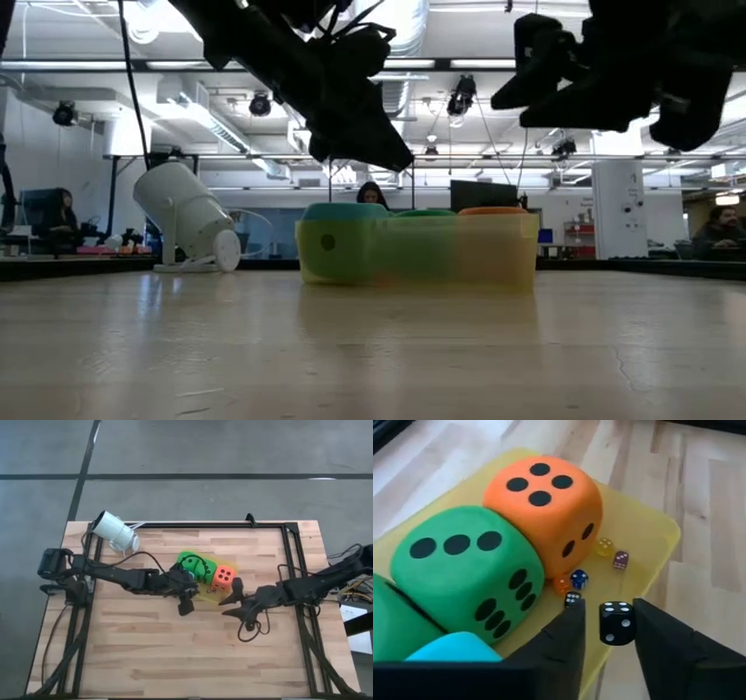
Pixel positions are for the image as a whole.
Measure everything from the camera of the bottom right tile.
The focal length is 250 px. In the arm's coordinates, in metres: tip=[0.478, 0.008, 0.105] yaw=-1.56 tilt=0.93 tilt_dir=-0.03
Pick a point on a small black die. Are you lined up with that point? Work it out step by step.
Small black die: pixel (614, 622)
Where the gripper would land, going straight down: (610, 607)
Gap right in the image ≈ 0.001 m
Gap up in the image ≈ -0.008 m
Image right, in the arm's axes = (cos(yaw), sin(yaw)) = (cos(-1.56), sin(-1.56)) = (0.011, -1.000)
Image up, in the arm's axes = (-sin(yaw), cos(yaw)) = (1.000, 0.011)
Move = gap right × image right + gap up × image up = 0.001 × (0.011, -1.000) + (-0.008) × (1.000, 0.011) = (-0.008, -0.001) m
Goal = tip + move = (0.478, 0.008) + (-0.008, -0.001) = (0.470, 0.007) m
Length of the move = √((-0.008)² + (-0.001)²) = 0.008 m
Lined up (within 0.02 m)? 0.008 < 0.02, so yes
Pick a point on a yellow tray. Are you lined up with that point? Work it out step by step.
Yellow tray: pixel (649, 530)
Where the gripper would land, going straight down: (610, 607)
Gap right in the image ≈ 0.049 m
Gap up in the image ≈ 0.108 m
Image right, in the arm's axes = (cos(yaw), sin(yaw)) = (cos(-1.56), sin(-1.56)) = (0.011, -1.000)
Image up, in the arm's axes = (-sin(yaw), cos(yaw)) = (1.000, 0.011)
Move = gap right × image right + gap up × image up = 0.049 × (0.011, -1.000) + 0.108 × (1.000, 0.011) = (0.109, -0.048) m
Goal = tip + move = (0.478, 0.008) + (0.109, -0.048) = (0.587, -0.040) m
Length of the move = √(0.109² + (-0.048)²) = 0.119 m
Lined up (within 0.02 m)? 0.119 ≥ 0.02, so no
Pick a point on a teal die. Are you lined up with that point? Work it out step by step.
Teal die: pixel (452, 650)
Where the gripper would land, going straight down: (610, 607)
Gap right in the image ≈ -0.076 m
Gap up in the image ≈ -0.011 m
Image right, in the arm's axes = (cos(yaw), sin(yaw)) = (cos(-1.56), sin(-1.56)) = (0.011, -1.000)
Image up, in the arm's axes = (-sin(yaw), cos(yaw)) = (1.000, 0.011)
Move = gap right × image right + gap up × image up = -0.076 × (0.011, -1.000) + (-0.011) × (1.000, 0.011) = (-0.012, 0.076) m
Goal = tip + move = (0.478, 0.008) + (-0.012, 0.076) = (0.466, 0.084) m
Length of the move = √((-0.012)² + 0.076²) = 0.077 m
Lined up (within 0.02 m)? 0.077 ≥ 0.02, so no
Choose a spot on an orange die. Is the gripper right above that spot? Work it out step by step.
Orange die: pixel (543, 498)
Where the gripper would land, going straight down: (610, 607)
Gap right in the image ≈ -0.042 m
Gap up in the image ≈ 0.102 m
Image right, in the arm's axes = (cos(yaw), sin(yaw)) = (cos(-1.56), sin(-1.56)) = (0.011, -1.000)
Image up, in the arm's axes = (-sin(yaw), cos(yaw)) = (1.000, 0.011)
Move = gap right × image right + gap up × image up = -0.042 × (0.011, -1.000) + 0.102 × (1.000, 0.011) = (0.102, 0.043) m
Goal = tip + move = (0.478, 0.008) + (0.102, 0.043) = (0.580, 0.051) m
Length of the move = √(0.102² + 0.043²) = 0.111 m
Lined up (within 0.02 m)? 0.111 ≥ 0.02, so no
